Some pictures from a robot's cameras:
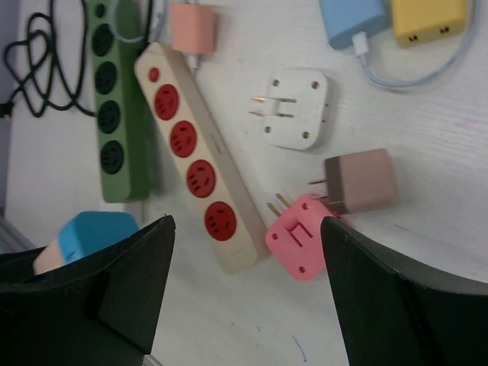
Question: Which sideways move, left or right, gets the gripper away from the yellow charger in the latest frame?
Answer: Left

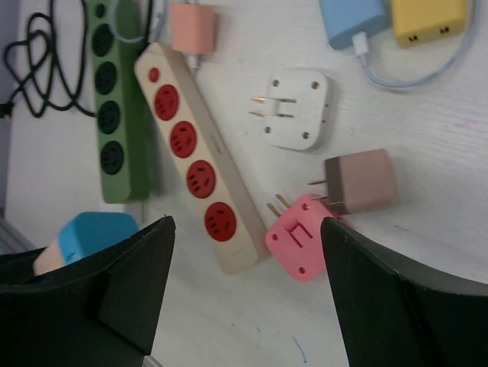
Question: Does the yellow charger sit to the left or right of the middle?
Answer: Right

